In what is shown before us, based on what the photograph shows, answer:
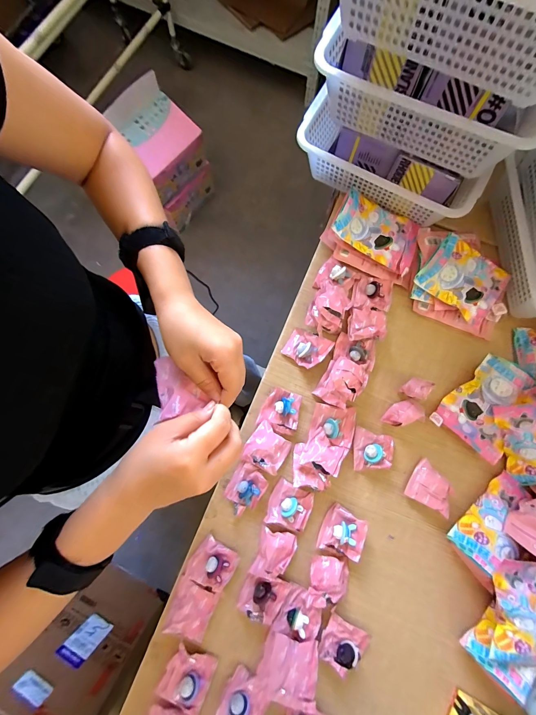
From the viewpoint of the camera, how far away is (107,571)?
1080mm

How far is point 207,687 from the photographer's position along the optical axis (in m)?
0.47

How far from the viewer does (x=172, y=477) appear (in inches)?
9.03

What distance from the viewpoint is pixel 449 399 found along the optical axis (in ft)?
1.81

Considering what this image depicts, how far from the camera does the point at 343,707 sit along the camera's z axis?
1.582 ft

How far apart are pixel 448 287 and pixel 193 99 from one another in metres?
1.68

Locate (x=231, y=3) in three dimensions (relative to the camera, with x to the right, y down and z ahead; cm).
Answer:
(-17.3, -169.5, 141.6)

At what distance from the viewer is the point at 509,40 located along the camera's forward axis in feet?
1.06

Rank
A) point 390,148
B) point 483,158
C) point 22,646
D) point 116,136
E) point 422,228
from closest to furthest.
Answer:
point 22,646, point 116,136, point 483,158, point 390,148, point 422,228

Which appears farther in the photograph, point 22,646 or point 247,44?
point 247,44

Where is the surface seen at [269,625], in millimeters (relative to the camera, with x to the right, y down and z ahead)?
(3, 433, 478)

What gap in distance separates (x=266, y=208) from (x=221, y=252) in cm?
33.4

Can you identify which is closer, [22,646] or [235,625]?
[22,646]

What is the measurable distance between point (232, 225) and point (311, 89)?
32.42 inches

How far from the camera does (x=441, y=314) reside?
58.6 cm

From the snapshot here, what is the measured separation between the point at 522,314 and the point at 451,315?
12.6 centimetres

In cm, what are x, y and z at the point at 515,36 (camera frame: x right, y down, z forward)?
(26.7, -34.6, 31.9)

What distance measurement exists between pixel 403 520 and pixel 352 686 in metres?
0.27

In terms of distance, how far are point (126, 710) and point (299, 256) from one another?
1403 mm

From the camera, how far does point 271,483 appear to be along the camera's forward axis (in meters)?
0.53

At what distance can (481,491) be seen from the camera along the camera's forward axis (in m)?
0.53

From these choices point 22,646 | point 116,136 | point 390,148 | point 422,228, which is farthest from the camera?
point 422,228

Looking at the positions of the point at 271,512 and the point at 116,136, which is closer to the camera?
the point at 116,136
